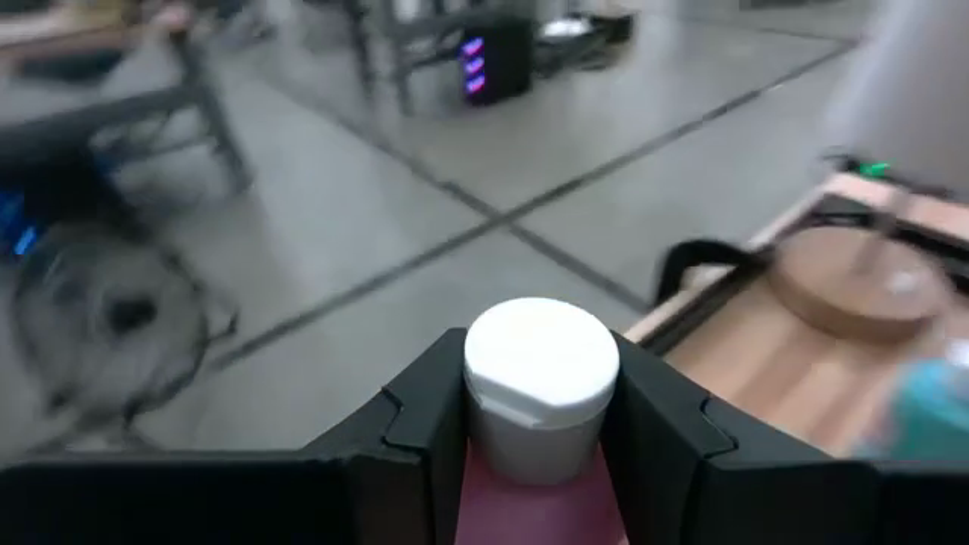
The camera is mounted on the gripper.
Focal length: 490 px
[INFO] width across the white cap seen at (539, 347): 2.7 centimetres
